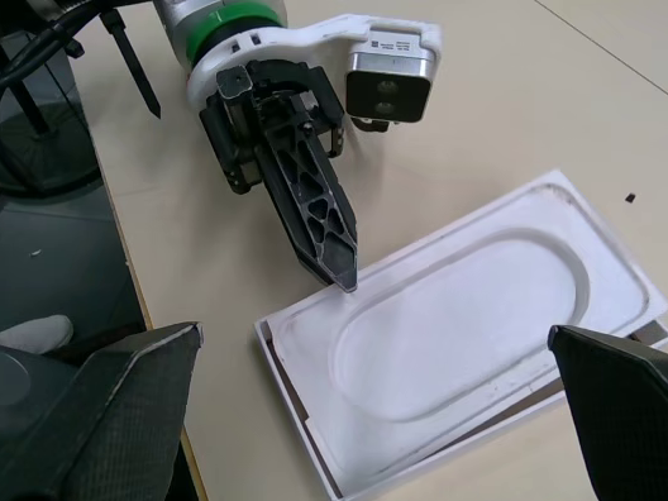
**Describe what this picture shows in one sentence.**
A robot arm with a black gripper and a mounted camera reaches down to the edge of a white rectangular box with a recessed oval in its lid, on a pale tabletop, with dark gripper fingers in the foreground.

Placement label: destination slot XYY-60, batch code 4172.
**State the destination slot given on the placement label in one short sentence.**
The destination slot is XYY-60.

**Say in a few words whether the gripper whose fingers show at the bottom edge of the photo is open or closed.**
Open, fingers wide apart.

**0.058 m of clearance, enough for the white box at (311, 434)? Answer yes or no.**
no

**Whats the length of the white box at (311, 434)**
It measures roughly 0.172 m.

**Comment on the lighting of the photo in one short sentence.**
The tabletop is evenly and fairly brightly lit, while the floor area at the left is darker.

